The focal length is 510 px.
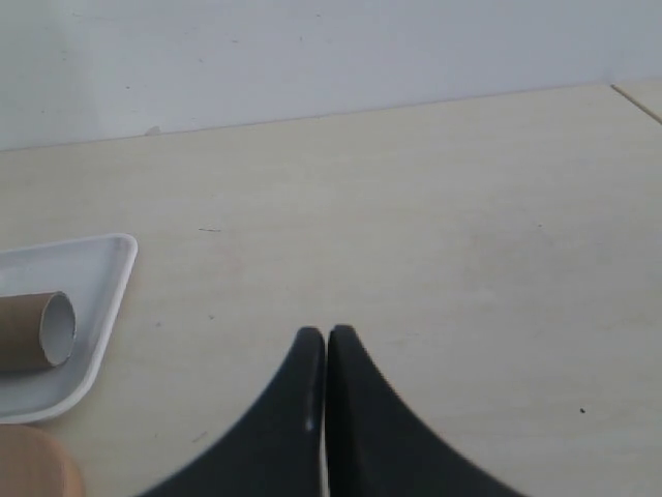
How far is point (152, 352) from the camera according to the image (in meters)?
0.360

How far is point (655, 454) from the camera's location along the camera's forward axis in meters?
0.263

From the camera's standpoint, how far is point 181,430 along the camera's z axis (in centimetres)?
30.6

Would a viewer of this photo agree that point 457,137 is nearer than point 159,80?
Yes

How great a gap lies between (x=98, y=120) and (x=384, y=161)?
382 millimetres

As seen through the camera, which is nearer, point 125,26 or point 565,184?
point 565,184

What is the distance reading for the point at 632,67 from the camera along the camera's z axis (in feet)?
2.117

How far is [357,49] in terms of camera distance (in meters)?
0.620

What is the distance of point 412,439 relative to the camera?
0.073 meters

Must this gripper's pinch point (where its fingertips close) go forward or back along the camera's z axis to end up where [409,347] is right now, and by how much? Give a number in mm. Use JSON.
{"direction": "forward", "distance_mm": 217}

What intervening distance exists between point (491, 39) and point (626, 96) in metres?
0.174

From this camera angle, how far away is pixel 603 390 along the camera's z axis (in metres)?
0.296

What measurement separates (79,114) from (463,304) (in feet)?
1.801

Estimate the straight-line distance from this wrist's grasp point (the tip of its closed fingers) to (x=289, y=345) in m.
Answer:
0.237

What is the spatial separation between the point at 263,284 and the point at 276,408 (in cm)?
32.8

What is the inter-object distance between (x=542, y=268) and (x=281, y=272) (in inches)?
7.92

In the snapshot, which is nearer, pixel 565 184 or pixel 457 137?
pixel 565 184

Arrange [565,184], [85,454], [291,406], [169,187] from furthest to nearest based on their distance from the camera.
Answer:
[169,187], [565,184], [85,454], [291,406]

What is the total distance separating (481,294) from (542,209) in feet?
0.409

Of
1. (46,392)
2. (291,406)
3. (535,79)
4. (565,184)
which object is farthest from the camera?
(535,79)

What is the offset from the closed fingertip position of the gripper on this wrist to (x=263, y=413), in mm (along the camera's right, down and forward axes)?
(-10, -3, -41)

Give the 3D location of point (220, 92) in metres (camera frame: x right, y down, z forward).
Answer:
(-0.137, -0.171, 0.647)

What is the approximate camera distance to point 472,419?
290 mm

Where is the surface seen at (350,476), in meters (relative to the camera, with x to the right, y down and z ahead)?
(0.003, 0.032, 0.067)

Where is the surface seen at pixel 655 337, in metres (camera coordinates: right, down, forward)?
(0.204, 0.068, 0.322)

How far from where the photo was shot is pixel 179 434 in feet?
0.997

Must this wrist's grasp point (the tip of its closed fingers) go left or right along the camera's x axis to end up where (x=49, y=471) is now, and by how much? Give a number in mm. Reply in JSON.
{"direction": "left", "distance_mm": 148}
